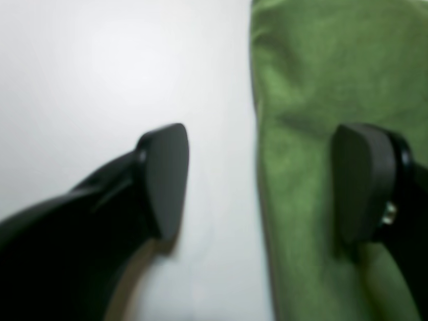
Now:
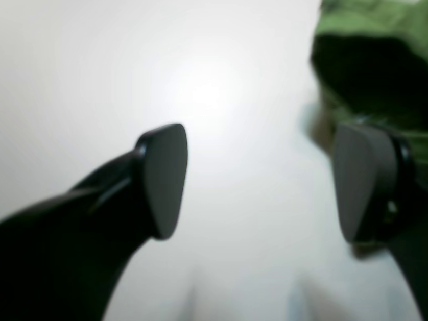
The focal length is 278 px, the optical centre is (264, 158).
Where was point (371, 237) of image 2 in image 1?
on the gripper
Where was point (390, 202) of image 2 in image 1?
on the gripper
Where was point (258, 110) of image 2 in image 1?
[122, 113]
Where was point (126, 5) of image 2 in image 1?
out of view
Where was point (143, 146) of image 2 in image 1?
on the gripper
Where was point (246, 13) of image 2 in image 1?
out of view
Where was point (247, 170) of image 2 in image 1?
hidden
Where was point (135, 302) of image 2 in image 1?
out of view
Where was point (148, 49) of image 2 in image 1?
out of view
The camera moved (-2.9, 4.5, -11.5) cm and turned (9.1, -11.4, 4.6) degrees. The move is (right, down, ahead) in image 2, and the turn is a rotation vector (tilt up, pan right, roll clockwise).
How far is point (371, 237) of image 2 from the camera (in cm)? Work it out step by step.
Match in image 1: it moves with the camera, so can't triangulate
Estimated depth ~ 8.4 cm
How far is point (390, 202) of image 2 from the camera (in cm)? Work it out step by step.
Match in image 1: it moves with the camera, so can't triangulate
Estimated depth ~ 7.7 cm
